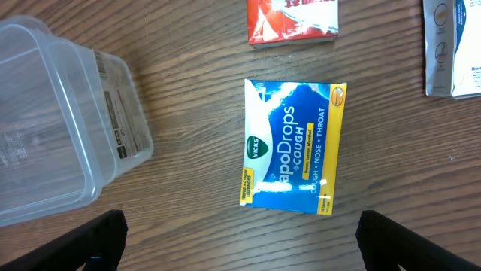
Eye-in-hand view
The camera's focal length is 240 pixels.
distance gripper fingertips→the container at x=76, y=139, in centimetres? Roughly is fine. Format: JSON
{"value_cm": 13}
Figure out the three-component gripper-frame offset to the red box at x=286, y=22. Answer in centimetres. Roughly is fine. Format: JSON Count right and up and forward as positive.
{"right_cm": 4, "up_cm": 7, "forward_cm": 14}
